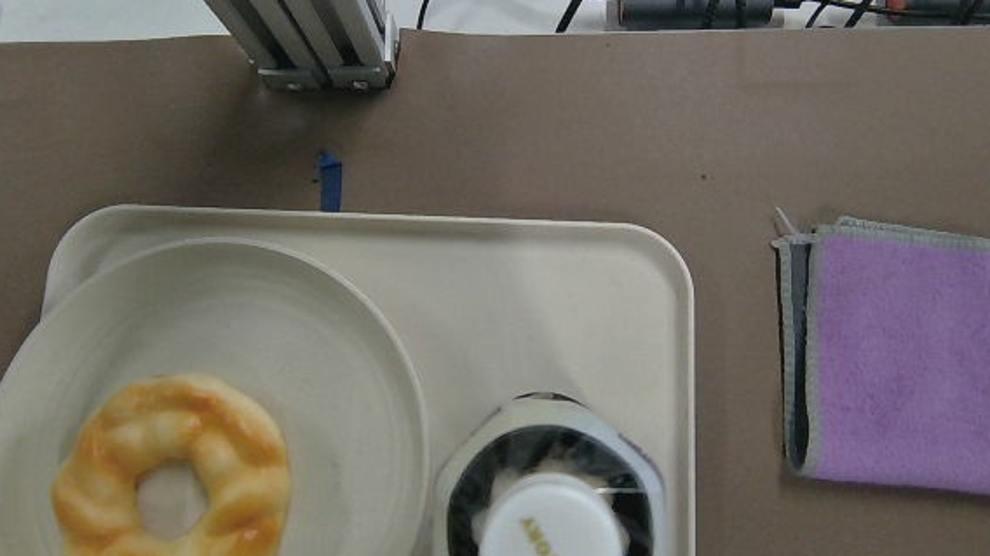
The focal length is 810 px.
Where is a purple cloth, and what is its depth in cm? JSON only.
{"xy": [928, 359], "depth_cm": 36.6}
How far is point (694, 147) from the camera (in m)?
0.404
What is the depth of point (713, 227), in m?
0.395
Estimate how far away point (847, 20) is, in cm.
50.3
